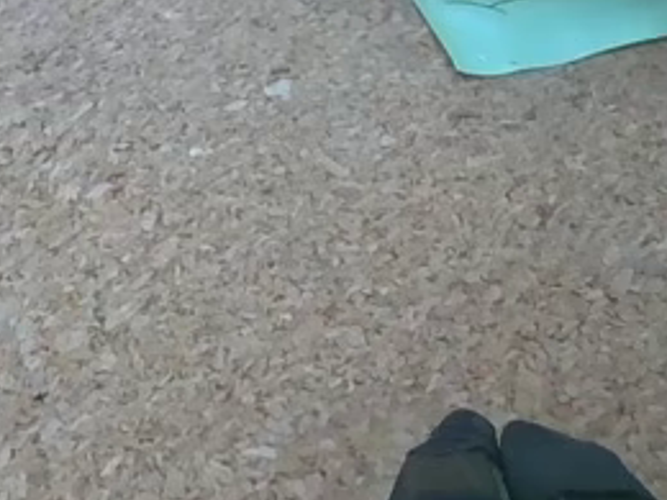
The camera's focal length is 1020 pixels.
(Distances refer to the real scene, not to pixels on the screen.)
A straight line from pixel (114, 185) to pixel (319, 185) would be 3 cm long.
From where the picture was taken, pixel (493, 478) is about 8 cm away.
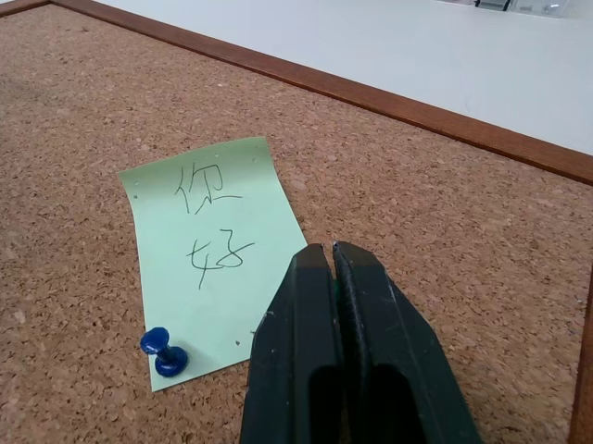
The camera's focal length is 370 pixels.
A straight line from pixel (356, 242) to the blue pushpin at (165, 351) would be 6 cm long.
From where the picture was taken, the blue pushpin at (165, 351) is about 8 cm away.
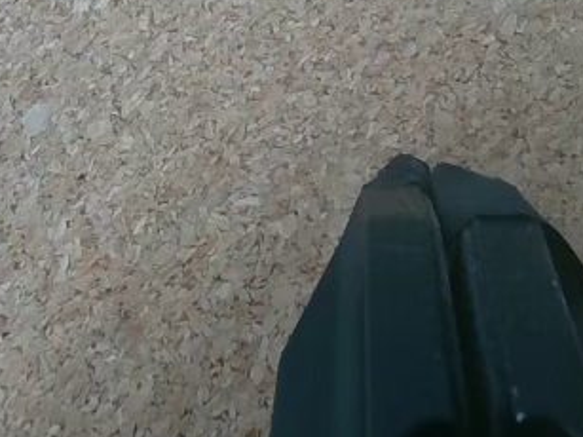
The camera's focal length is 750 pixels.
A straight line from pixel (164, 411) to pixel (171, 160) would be 4 cm long.
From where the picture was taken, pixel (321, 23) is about 12 cm away.
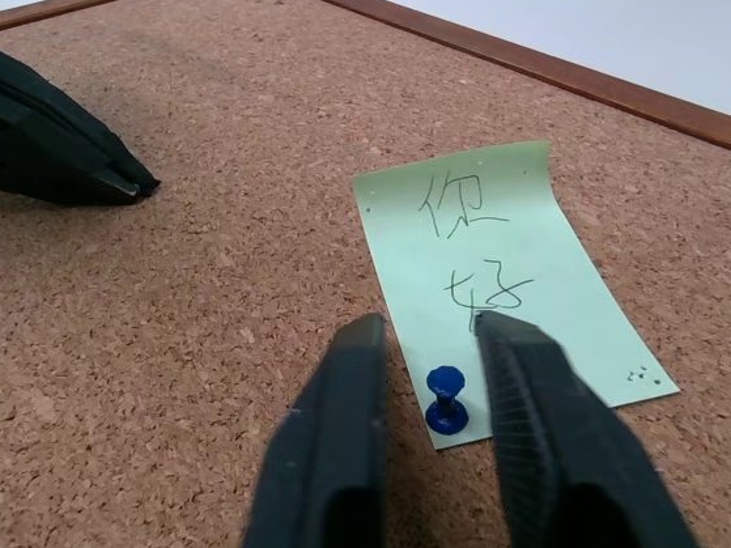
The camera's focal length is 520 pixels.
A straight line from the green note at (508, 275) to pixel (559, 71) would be 11 cm long.
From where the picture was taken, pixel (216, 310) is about 12 cm away.
